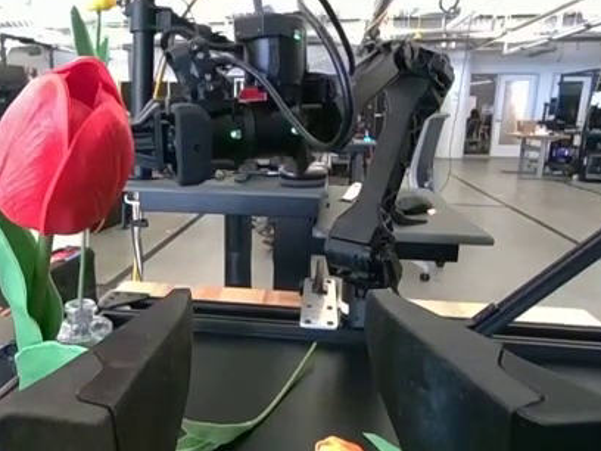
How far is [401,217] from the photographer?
111.0 centimetres

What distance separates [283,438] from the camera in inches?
17.57

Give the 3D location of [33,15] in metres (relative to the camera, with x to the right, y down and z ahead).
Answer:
(-2.789, -2.201, 4.623)

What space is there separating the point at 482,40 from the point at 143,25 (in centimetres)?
474.8

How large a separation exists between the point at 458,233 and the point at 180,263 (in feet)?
8.594

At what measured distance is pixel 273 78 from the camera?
1.425ft

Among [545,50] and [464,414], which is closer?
[464,414]

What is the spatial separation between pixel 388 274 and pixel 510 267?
3038 mm

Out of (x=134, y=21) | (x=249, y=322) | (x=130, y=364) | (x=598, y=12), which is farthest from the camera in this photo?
(x=598, y=12)

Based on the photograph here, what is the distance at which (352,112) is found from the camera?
1.577 ft

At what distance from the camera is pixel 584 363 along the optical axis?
63.2 centimetres

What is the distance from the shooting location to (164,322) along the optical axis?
0.271ft

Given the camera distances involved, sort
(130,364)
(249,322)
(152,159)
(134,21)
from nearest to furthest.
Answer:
(130,364) < (152,159) < (249,322) < (134,21)

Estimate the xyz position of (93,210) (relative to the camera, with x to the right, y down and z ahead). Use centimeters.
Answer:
(-5.5, -0.4, 12.0)

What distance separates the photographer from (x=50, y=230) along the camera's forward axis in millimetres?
116

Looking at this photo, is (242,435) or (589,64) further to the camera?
(589,64)

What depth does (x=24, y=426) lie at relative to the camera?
0.113 ft

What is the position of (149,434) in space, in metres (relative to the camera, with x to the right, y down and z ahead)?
(-0.022, 0.031, 0.068)

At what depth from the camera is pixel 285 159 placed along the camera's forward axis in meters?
0.477

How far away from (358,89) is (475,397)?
0.502 meters

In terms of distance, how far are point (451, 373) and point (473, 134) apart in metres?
5.645

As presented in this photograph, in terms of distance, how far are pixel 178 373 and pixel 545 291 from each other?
2.064ft
